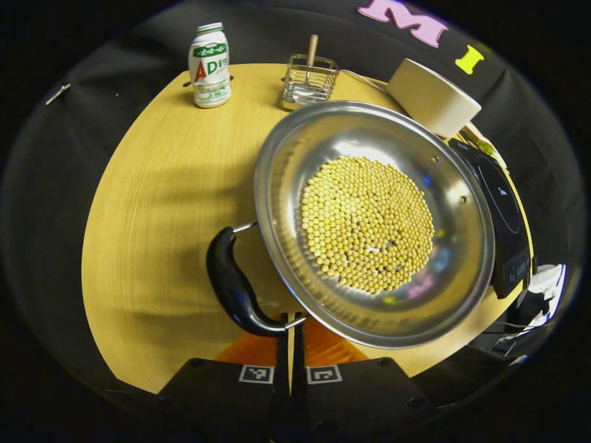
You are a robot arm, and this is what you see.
Straight-line distance, the desk at [156, 203] to pixel [214, 316]: 14.6 cm.
Straight-line distance, pixel [276, 277] to the pot at [373, 221]: 11.9 cm.
Straight-line distance, pixel [201, 211] to pixel [183, 331]: 13.7 cm.
Straight-line distance, pixel [196, 228] to pixel [465, 215]: 33.2 cm.
The z-distance from the camera to the pot at [373, 221] is 20.2 cm.
Comparing the desk at [156, 203] with pixel [214, 316], the nearer to the camera is pixel [214, 316].
